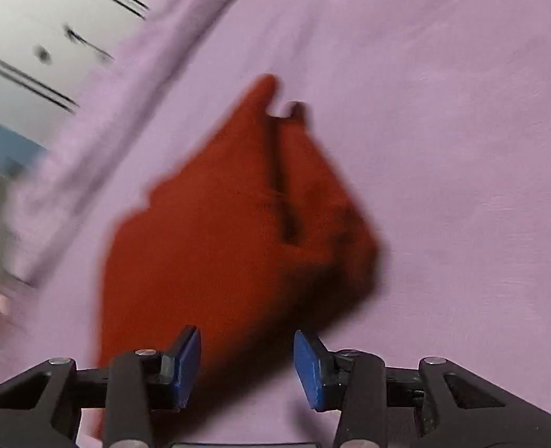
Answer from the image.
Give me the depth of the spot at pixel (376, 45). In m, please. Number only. 0.251
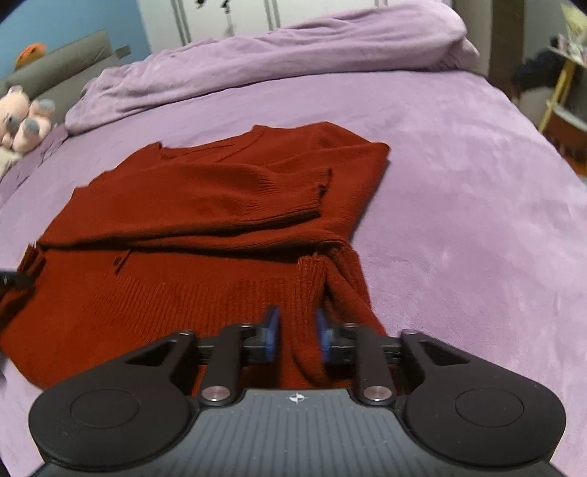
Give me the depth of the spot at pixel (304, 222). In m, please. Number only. 0.202
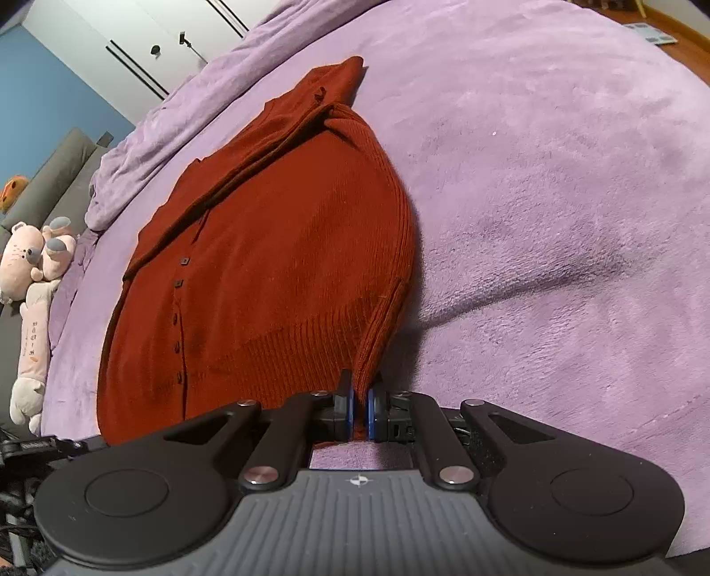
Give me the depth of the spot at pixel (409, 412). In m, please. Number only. 0.095
